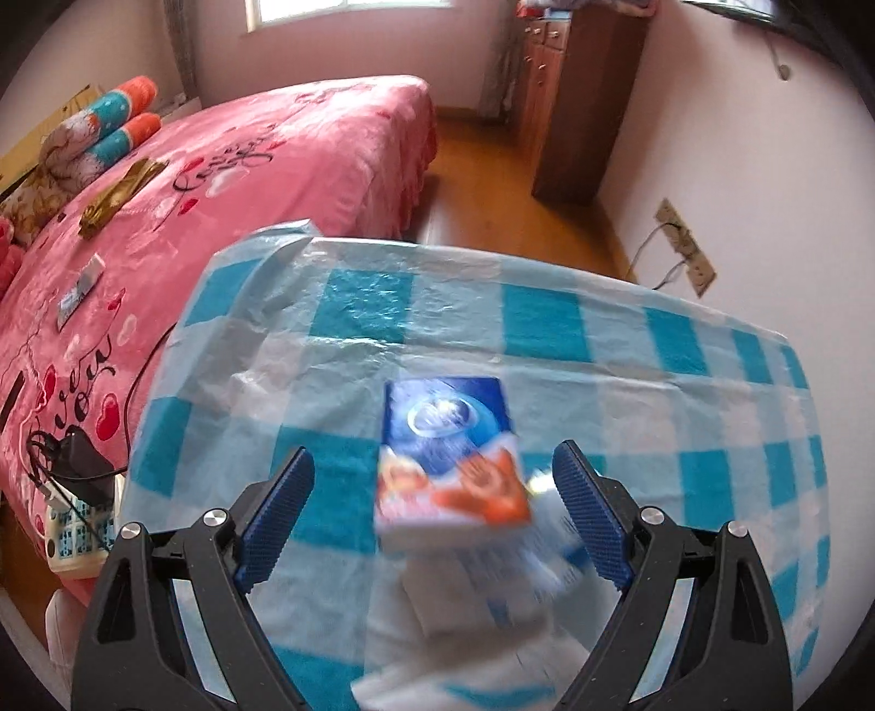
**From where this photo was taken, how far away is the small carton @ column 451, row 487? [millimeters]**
The small carton @ column 451, row 487 sits about 106 mm away.

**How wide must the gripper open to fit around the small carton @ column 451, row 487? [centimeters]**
That'd be about 5.0 cm.

